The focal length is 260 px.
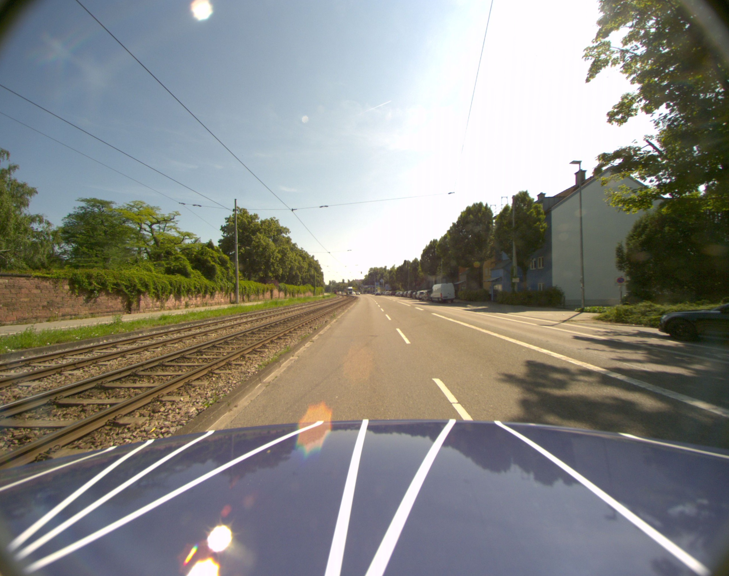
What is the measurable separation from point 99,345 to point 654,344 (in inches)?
681

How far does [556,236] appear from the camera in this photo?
2466cm

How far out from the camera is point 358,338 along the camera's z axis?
9.14 metres

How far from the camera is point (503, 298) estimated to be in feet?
85.9

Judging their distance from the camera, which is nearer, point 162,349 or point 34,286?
point 162,349

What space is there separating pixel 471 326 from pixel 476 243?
2511 centimetres

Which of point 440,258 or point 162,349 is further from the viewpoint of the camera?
point 440,258

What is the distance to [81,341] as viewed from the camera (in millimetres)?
7880

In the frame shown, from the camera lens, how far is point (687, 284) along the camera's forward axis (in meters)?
13.0

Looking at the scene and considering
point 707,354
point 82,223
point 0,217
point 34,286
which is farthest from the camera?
point 82,223

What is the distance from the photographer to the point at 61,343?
7.46 meters

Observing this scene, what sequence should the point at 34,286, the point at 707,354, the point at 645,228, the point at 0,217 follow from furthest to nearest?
the point at 0,217 > the point at 645,228 > the point at 34,286 > the point at 707,354

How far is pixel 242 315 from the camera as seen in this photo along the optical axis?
1715cm

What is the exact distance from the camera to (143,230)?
33618 millimetres

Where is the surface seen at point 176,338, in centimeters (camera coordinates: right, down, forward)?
(-721, 196, 988)

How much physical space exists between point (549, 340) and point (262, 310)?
18911 mm

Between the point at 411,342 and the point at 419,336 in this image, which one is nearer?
the point at 411,342

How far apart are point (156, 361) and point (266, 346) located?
8.83 ft

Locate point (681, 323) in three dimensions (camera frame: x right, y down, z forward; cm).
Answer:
(1000, 111, 804)

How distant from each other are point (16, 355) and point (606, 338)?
676 inches

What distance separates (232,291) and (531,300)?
3030cm

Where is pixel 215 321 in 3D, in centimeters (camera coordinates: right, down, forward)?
(-823, 186, 1418)

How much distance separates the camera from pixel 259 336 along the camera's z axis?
10.3 meters
